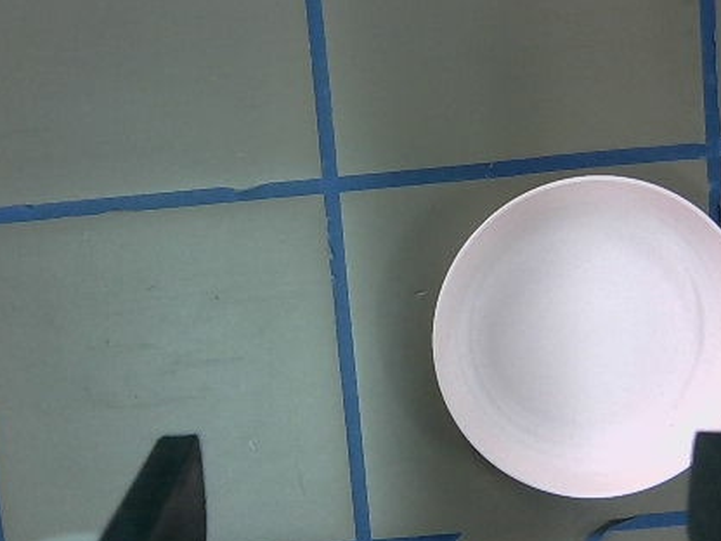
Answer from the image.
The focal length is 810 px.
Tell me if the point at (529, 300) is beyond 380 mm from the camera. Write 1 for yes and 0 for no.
1
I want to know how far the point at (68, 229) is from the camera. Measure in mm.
502 mm
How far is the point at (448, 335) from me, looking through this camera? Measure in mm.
484 mm
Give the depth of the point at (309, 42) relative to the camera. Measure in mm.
485 mm
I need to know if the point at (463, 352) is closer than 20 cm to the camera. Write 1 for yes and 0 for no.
0
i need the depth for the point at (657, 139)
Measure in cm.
49 cm
